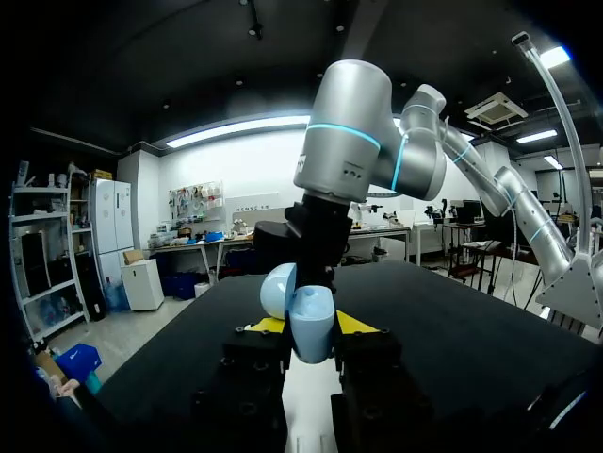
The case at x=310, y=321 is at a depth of 9.4 cm.
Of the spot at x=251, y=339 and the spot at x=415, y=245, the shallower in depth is the spot at x=251, y=339.
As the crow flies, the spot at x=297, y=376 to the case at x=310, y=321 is 15.7 cm.
